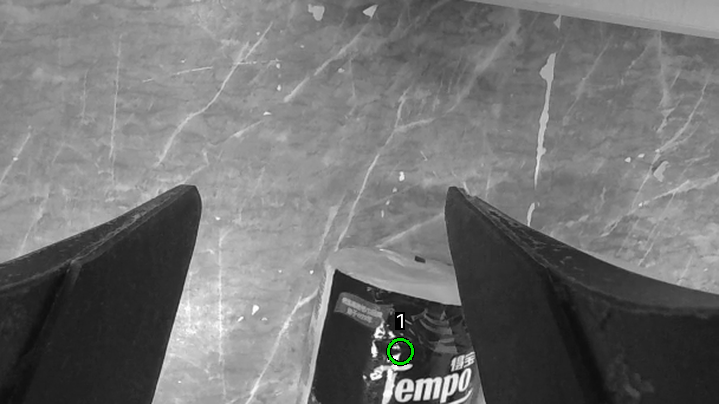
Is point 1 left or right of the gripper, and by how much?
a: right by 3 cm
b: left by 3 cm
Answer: a
